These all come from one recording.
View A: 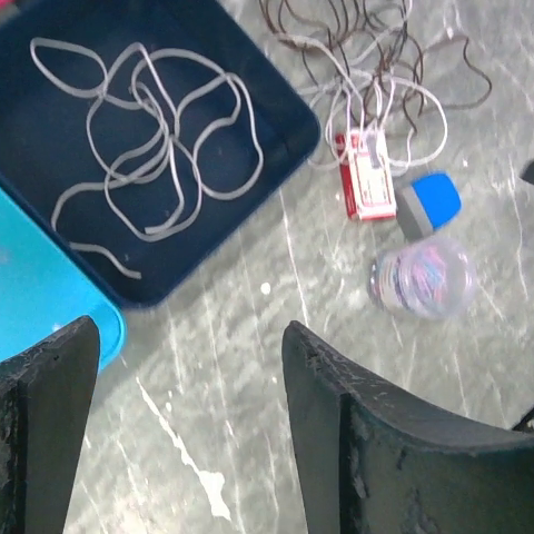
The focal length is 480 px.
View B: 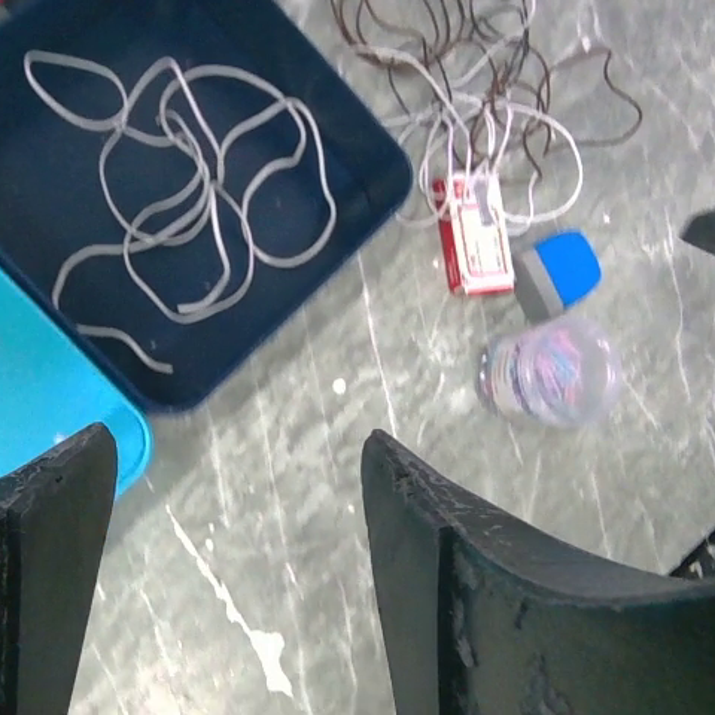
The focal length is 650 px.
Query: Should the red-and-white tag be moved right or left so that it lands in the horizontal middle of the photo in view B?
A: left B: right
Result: A
